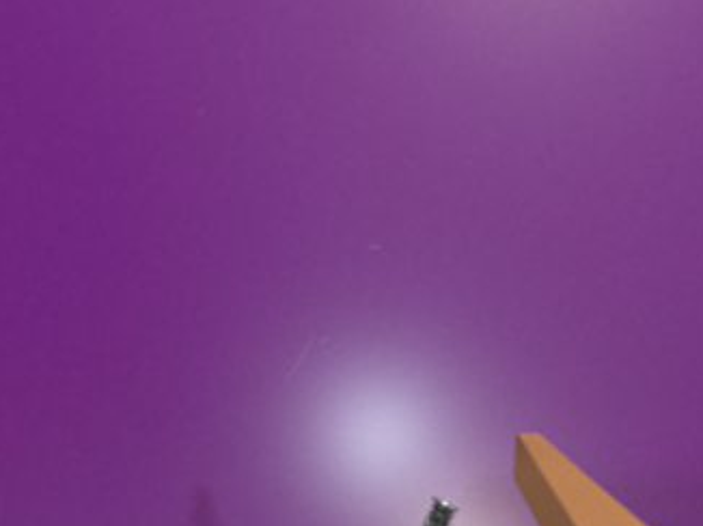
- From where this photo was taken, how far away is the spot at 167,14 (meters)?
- approximately 0.278 meters
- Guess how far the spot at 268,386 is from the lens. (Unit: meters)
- approximately 0.238 meters
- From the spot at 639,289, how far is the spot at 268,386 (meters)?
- approximately 0.113 meters
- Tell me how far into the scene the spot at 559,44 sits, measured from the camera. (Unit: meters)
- approximately 0.255 meters
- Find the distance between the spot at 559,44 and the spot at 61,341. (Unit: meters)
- approximately 0.186 meters
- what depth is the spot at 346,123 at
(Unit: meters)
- approximately 0.258 meters
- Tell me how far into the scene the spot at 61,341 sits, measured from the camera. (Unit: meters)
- approximately 0.250 meters
